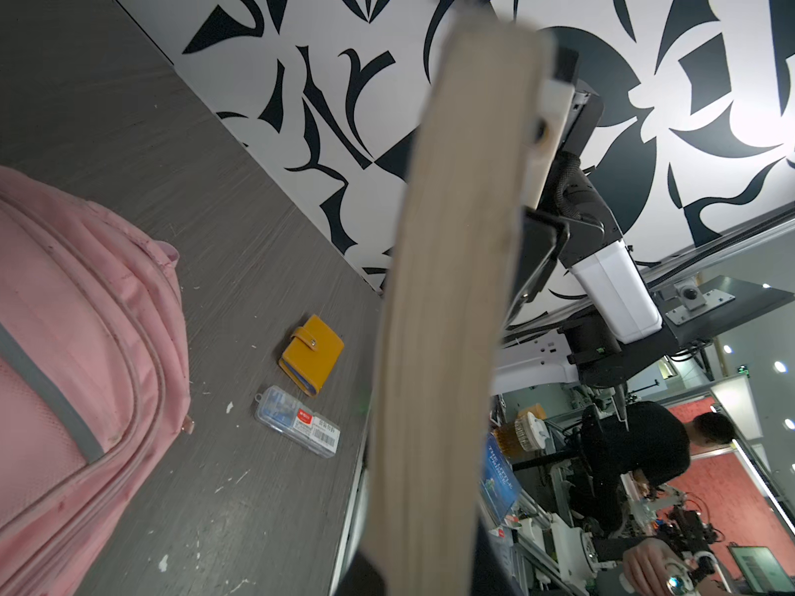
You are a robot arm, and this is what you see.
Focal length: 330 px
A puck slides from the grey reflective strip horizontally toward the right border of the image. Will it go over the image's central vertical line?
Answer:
yes
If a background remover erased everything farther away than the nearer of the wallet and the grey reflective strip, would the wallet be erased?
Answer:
yes
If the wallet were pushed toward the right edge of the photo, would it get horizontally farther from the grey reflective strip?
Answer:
yes
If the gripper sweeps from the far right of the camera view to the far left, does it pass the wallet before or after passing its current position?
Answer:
after
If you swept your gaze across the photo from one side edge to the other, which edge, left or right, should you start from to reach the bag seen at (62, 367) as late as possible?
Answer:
right
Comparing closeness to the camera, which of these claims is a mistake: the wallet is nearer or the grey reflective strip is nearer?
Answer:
the wallet is nearer
